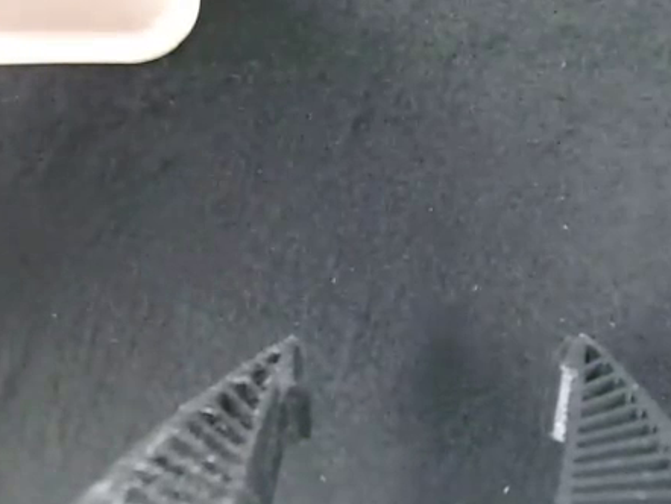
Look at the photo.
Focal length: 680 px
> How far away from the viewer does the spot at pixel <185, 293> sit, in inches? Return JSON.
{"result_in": 6.6}
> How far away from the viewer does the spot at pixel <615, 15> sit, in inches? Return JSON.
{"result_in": 7.1}
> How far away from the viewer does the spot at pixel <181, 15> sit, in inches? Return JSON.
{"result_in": 7.5}
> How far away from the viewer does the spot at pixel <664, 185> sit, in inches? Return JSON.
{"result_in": 6.5}
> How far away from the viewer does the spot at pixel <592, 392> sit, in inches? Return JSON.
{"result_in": 4.3}
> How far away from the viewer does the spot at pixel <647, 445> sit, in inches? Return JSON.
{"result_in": 3.7}
